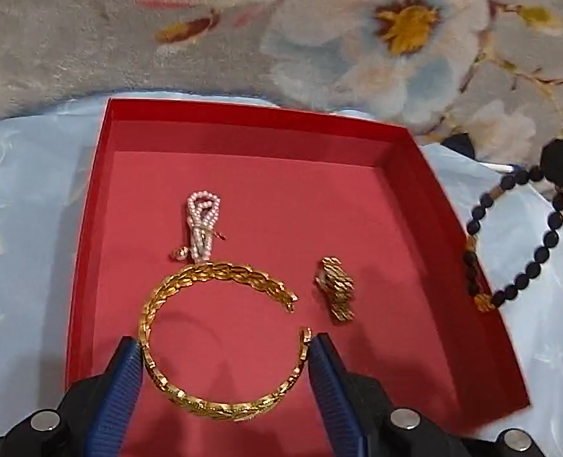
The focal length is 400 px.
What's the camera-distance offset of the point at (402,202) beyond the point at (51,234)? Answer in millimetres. 96
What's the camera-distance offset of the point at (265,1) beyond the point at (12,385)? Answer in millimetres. 134
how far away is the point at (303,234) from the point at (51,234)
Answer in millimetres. 174
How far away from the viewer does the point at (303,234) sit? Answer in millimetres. 283
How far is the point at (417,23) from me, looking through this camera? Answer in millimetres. 324
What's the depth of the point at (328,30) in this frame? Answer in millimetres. 325
